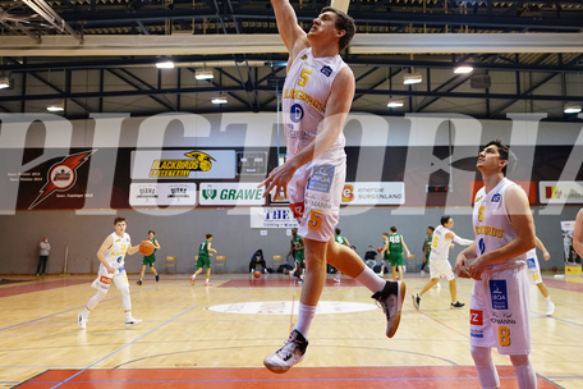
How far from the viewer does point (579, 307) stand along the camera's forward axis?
13.5 meters

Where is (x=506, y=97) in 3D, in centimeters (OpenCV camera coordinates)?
(949, -425, 2508)

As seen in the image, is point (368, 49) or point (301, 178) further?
point (368, 49)

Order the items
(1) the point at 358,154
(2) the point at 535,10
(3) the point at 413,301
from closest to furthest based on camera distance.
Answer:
(3) the point at 413,301
(2) the point at 535,10
(1) the point at 358,154

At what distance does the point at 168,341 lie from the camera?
9571 mm

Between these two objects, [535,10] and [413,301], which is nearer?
[413,301]

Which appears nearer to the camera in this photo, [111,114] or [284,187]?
[284,187]

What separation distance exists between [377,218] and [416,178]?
264 centimetres

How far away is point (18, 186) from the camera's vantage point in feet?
96.3

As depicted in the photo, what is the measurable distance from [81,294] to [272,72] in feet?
38.6

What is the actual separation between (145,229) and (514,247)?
26.4 metres

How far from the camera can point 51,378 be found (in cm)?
701

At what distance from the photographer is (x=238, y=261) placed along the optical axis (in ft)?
95.1

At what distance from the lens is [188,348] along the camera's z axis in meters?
8.79

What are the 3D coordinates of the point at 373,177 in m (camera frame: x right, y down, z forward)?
(3.88, -0.81, 27.44)

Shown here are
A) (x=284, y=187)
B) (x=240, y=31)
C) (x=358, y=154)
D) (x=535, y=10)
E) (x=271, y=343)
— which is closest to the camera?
(x=284, y=187)

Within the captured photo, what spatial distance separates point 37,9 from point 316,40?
458 inches

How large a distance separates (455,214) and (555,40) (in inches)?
518

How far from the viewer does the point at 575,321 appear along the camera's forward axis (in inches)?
438

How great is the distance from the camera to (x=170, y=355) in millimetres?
8336

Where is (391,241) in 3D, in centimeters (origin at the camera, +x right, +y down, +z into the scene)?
(338, 157, 1967)

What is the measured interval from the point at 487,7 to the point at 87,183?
67.0 ft

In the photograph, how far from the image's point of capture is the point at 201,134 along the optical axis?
93.6 feet
